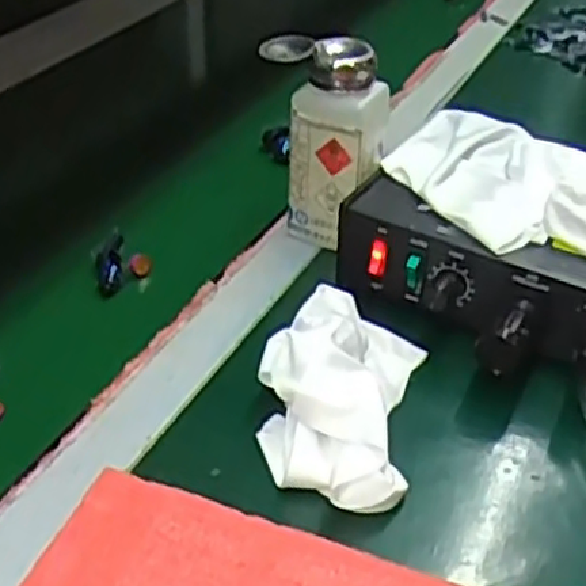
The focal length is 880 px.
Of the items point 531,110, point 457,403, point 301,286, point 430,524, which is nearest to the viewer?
point 430,524

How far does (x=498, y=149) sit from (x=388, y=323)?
13.9 cm

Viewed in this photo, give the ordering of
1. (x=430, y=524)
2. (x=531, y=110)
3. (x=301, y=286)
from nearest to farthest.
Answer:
1. (x=430, y=524)
2. (x=301, y=286)
3. (x=531, y=110)

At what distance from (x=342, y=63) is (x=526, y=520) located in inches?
10.78

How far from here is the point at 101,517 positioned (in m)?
0.38

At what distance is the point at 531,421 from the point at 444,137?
19.1 centimetres

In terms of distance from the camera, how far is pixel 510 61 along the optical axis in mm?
832

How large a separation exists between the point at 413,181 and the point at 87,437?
0.776 feet

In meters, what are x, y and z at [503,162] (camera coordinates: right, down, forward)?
(0.129, -0.080, 0.538)

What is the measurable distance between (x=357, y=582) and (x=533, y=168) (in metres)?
0.26

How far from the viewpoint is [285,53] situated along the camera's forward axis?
0.52m

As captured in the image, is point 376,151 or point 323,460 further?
point 376,151

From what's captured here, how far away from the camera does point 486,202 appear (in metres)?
0.49

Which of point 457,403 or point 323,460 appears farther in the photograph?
point 457,403

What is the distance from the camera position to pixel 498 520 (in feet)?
1.32

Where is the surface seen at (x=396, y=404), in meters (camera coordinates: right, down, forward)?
(0.054, 0.059, 0.458)

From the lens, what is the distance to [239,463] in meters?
0.43

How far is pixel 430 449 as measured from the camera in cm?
43.7

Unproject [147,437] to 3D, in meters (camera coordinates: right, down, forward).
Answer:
(-0.072, 0.071, 0.438)

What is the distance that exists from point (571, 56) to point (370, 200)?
1.367 feet

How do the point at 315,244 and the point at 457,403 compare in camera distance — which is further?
the point at 315,244

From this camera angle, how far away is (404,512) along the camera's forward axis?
15.93 inches

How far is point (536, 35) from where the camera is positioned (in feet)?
2.81
